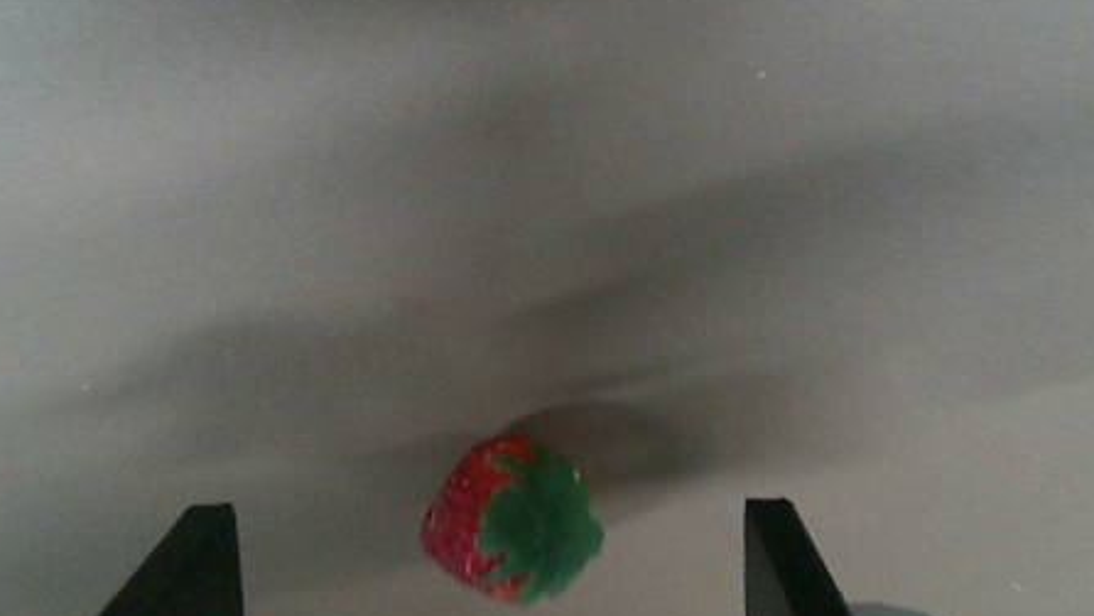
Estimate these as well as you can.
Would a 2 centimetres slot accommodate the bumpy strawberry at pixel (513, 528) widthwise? no
